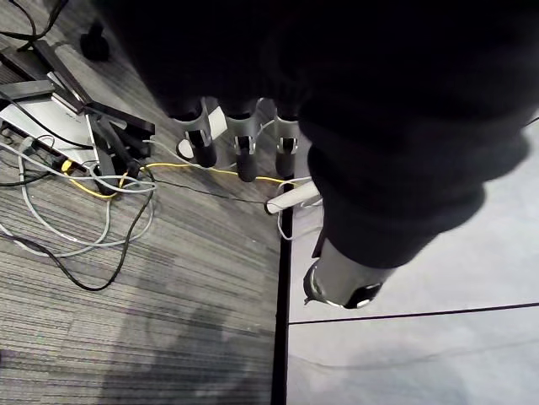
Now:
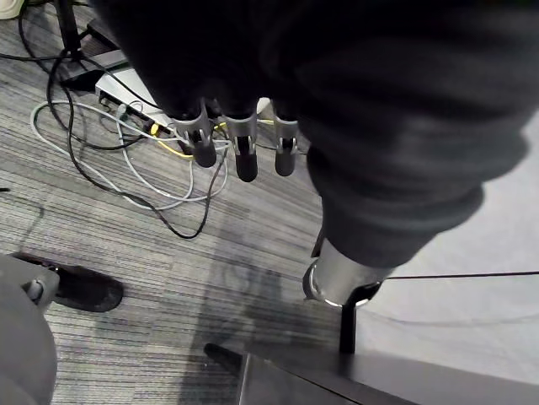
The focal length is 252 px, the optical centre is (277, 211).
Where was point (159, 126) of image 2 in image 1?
[73, 163]
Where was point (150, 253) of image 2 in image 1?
[42, 310]
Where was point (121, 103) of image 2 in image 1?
[28, 136]
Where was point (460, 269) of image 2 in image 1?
[377, 310]
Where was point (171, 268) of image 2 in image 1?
[69, 328]
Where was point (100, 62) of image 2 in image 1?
[7, 92]
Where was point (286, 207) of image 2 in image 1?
[218, 251]
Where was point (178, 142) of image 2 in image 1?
[94, 181]
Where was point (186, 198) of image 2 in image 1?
[98, 243]
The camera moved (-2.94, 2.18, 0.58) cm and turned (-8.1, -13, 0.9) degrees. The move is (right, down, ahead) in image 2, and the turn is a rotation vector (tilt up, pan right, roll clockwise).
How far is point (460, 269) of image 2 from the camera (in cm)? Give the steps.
In image 1: (377, 310)
Lens distortion: small
Without the rotation = (377, 310) rotated by (8.1, 13, -0.9) degrees = (446, 278)
Disparity in x = 446 − 460 = -14 px
Pixels from centre = 446 − 277 = 169 px
Depth = (focal length × move right − pixels from centre × move ahead) ÷ disparity = (252 × (-2.94) − 169 × 0.58) ÷ (-14) = (-740.88 − 98.02) ÷ (-14) = -838.9 ÷ (-14) = 59.9 cm
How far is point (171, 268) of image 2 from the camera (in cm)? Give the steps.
In image 1: (69, 328)
Lens distortion: small
Without the rotation = (69, 328) rotated by (8.1, 13, -0.9) degrees = (159, 277)
Disparity in x = 159 − 171 = -12 px
Pixels from centre = 159 − 277 = -118 px
Depth = (focal length × move right − pixels from centre × move ahead) ÷ disparity = (252 × (-2.94) − (-118) × 0.58) ÷ (-12) = (-740.88 − (-68.44)) ÷ (-12) = -672.44 ÷ (-12) = 56.0 cm
